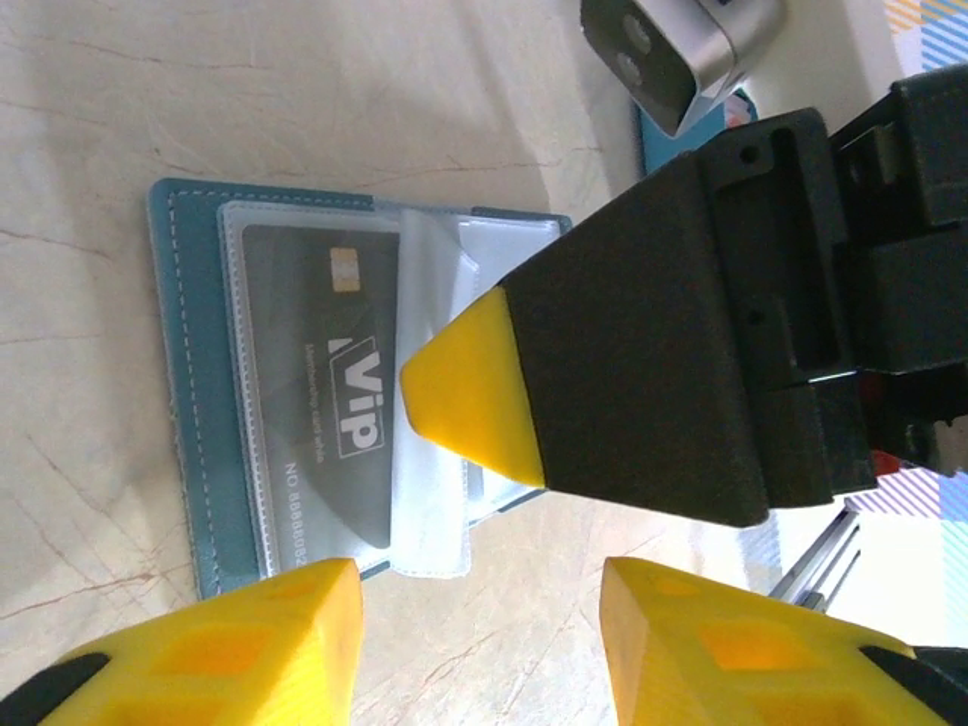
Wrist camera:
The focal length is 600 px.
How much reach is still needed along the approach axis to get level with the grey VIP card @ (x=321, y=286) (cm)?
Approximately 7.1 centimeters
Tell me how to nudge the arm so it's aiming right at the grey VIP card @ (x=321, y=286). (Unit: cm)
3.8 centimeters left; 2.6 centimeters up
